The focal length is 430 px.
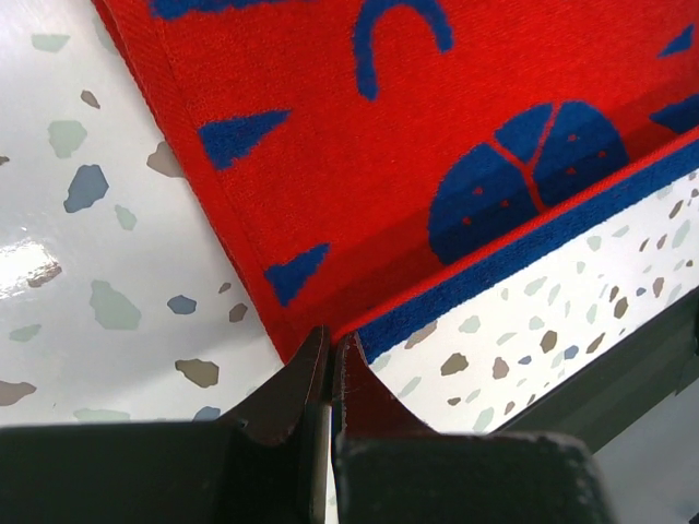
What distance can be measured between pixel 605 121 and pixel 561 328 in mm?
131

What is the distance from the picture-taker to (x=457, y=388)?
248 mm

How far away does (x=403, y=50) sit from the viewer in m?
0.15

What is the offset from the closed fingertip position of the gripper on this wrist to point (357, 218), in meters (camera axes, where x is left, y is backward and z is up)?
(-0.009, -0.017, 0.042)

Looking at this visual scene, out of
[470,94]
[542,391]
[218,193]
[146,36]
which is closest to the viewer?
[146,36]

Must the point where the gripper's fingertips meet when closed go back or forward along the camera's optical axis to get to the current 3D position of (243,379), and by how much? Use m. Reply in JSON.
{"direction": "forward", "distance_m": 0.028}

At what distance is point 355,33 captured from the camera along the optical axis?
141mm

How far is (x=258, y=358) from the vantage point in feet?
0.58

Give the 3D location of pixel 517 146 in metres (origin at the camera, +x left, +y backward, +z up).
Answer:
(-0.071, -0.187, 0.052)

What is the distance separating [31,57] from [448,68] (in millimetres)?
131

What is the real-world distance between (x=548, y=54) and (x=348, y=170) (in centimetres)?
10.2

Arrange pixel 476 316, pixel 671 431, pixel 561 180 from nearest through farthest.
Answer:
1. pixel 561 180
2. pixel 476 316
3. pixel 671 431

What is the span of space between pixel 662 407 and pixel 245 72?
1.526ft

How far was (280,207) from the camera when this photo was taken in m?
0.15

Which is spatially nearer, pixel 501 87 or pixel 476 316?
pixel 501 87

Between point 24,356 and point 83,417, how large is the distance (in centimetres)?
3.2

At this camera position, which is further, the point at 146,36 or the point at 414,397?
the point at 414,397

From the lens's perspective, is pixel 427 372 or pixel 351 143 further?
pixel 427 372

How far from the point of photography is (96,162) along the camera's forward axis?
122 millimetres

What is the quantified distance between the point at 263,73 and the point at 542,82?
4.76 inches

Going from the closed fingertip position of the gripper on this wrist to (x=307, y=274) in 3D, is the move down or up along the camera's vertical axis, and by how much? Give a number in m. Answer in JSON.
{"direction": "up", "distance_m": 0.021}

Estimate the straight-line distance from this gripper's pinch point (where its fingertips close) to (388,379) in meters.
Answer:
0.08

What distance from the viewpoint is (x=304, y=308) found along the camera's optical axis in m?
0.17

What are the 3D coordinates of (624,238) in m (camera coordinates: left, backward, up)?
(-0.168, -0.265, 0.017)

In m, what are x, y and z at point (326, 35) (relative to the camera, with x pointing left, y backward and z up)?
(0.010, -0.137, 0.074)

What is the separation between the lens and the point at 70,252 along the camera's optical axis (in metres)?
0.13

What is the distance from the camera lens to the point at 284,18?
129 millimetres
